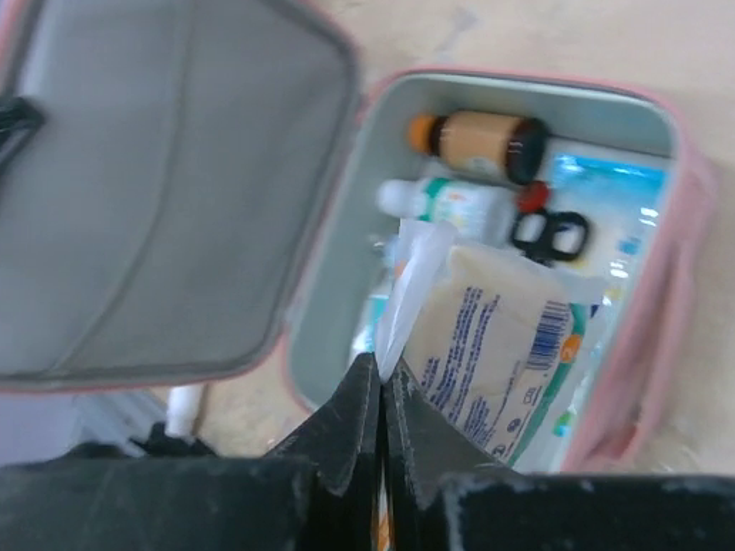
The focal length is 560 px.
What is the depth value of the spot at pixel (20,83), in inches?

9.5

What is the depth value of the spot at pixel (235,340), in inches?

15.8

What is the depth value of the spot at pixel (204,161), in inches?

12.6

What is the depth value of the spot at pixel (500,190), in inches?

15.1

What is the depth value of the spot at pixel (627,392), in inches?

12.0

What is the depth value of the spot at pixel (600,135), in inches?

13.9

